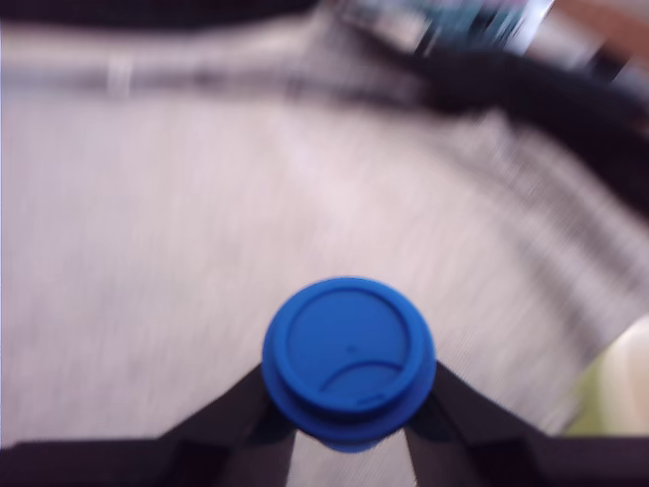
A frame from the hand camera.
- Quick one: the surface at (201,462) or the surface at (526,35), which is farther out from the camera?
(a) the surface at (201,462)
(b) the surface at (526,35)
- b
- Estimate depth: the surface at (486,409).
(a) 3in
(b) 2in
(c) 1in
- a
- The surface at (508,460) or the surface at (256,443): which one is farther away from the camera?
(a) the surface at (256,443)
(b) the surface at (508,460)
- a
- Work out how far the surface at (389,393) is from the camera's viewpoint.
(a) 3in
(b) 1in
(c) 6in
- a
- I want to know how far the surface at (387,360) is from the camera. Roughly is fine.
- 3in
- how far apart the surface at (508,460) and the surface at (256,443)
Roughly is fine.
- 2in
- How far would I have to move to get from the surface at (486,409) to the surface at (389,393) in a straight line? Roughly is fine.
- 1in
